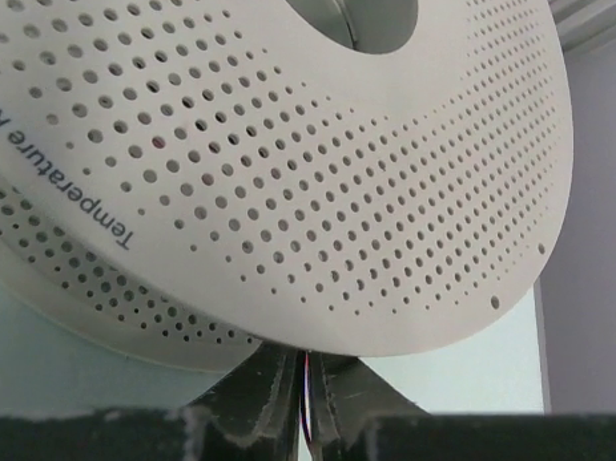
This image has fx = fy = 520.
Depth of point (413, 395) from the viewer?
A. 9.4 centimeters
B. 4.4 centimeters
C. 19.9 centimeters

C

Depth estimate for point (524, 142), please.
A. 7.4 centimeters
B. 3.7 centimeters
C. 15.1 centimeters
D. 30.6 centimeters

C

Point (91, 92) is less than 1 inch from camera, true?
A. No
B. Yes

A

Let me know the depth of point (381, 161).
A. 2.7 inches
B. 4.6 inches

B

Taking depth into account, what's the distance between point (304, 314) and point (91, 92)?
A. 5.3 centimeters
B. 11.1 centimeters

A

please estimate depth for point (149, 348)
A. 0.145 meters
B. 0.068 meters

A

